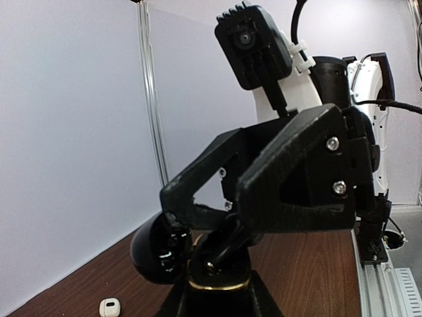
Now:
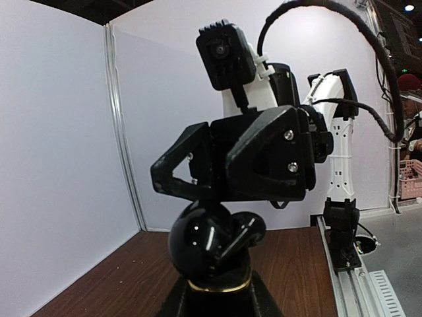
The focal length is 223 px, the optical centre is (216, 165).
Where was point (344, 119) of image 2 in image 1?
[381, 109]
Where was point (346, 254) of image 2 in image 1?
[375, 246]
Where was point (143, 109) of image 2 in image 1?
[177, 86]
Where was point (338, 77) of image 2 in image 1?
[377, 63]
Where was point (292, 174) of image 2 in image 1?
moved
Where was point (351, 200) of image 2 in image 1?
[384, 194]
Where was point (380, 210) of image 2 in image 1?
[410, 206]
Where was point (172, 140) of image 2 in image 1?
[206, 118]
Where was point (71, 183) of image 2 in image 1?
[101, 157]
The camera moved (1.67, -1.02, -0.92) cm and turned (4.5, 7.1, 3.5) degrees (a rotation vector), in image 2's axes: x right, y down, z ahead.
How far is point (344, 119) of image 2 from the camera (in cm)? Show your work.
Same point in image 1: (381, 109)
Lens distortion: too large to triangulate
Depth ~ 43.3 cm
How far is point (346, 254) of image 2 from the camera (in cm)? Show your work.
Same point in image 1: (375, 246)
Lens distortion: too large to triangulate
Depth ~ 45.3 cm
